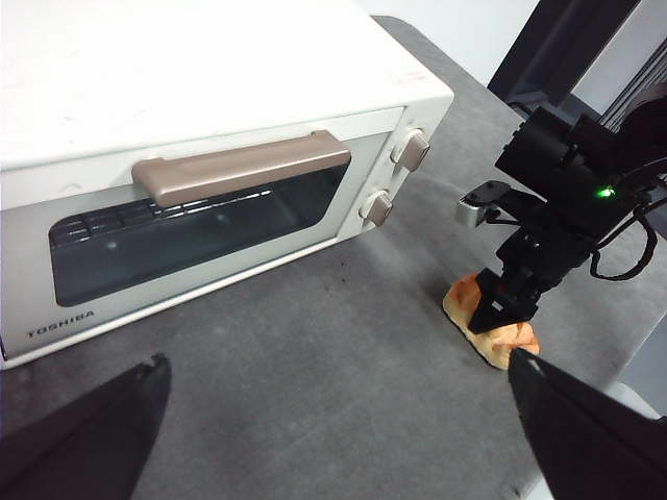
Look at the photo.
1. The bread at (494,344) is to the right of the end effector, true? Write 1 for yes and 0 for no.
1
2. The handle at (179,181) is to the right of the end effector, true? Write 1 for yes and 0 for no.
0
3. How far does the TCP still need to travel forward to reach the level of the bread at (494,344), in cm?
31.2
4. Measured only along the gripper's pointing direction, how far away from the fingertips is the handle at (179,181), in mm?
132
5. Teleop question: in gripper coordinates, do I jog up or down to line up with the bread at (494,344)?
down
